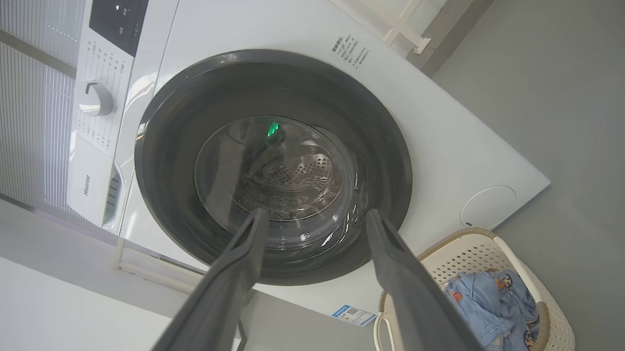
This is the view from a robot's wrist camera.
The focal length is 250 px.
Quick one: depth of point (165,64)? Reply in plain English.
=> It's roughly 37.6 centimeters from the lens.
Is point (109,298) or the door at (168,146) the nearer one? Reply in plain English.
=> The door at (168,146) is nearer the lens.
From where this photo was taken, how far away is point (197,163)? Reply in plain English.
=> Somewhere near 44.8 centimeters.
